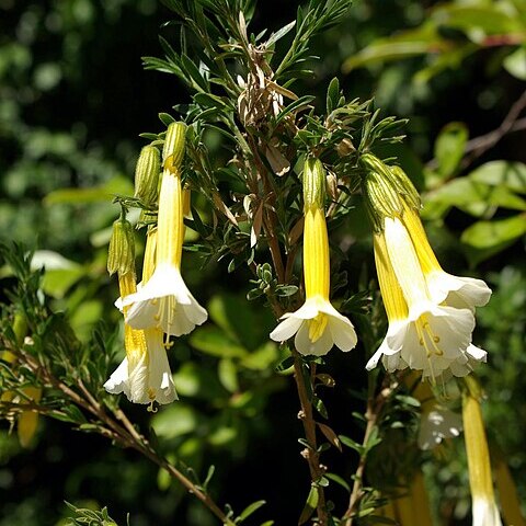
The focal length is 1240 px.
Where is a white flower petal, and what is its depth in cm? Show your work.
Pixel: (164, 304)
Opposite edges: (125, 297), (207, 313)
Size in pixels = √((207 − 125)² + (313 − 297)²) = 84 px
Physical size ≈ 3.1 cm
Depth = focal length × physical size / size in pixels = 1240 × 3.1 / 84 = 45.8 cm
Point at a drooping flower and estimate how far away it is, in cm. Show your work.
Pixel: (416, 287)
Opposite edges: (375, 158), (447, 373)
Size in pixels = √((447 − 375)² + (373 − 158)²) = 227 px
Physical size ≈ 8.7 cm
Depth = focal length × physical size / size in pixels = 1240 × 8.7 / 227 = 47.5 cm
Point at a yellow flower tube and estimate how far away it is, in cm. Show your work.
Pixel: (317, 279)
Opposite edges: (312, 159), (317, 354)
Size in pixels = √((317 − 312)² + (354 − 159)²) = 195 px
Physical size ≈ 7.3 cm
Depth = focal length × physical size / size in pixels = 1240 × 7.3 / 195 = 46.4 cm
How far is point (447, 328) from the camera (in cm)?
46.2
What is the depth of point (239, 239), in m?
0.49
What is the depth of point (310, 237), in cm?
46.8
